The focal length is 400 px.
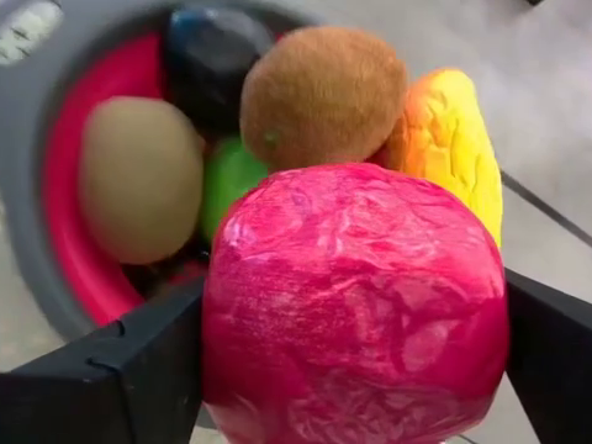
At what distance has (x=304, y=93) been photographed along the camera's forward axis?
137 millimetres

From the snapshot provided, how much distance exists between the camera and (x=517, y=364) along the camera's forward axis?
0.283 ft

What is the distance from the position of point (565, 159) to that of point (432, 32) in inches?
44.05

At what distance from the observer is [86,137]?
16.1cm

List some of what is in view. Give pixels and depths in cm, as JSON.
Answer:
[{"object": "brown kiwi", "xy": [322, 96], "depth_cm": 13.7}, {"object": "red fruit", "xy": [354, 302], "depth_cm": 7.5}]

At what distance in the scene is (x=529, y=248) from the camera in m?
1.92

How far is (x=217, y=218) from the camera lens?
0.602ft

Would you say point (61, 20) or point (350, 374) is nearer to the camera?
point (350, 374)

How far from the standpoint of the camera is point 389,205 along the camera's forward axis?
0.282 ft

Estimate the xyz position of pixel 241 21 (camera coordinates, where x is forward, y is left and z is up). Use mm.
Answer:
(170, 23, 84)

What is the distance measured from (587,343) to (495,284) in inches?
0.76

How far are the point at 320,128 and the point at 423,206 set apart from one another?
62 mm

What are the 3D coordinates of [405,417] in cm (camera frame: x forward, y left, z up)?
(7.6, -2.1, -3.8)

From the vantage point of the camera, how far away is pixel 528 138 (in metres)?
2.17

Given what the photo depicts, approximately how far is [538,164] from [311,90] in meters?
2.43

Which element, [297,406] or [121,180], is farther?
[121,180]

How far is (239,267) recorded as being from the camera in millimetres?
81

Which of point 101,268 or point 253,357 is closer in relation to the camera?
point 253,357
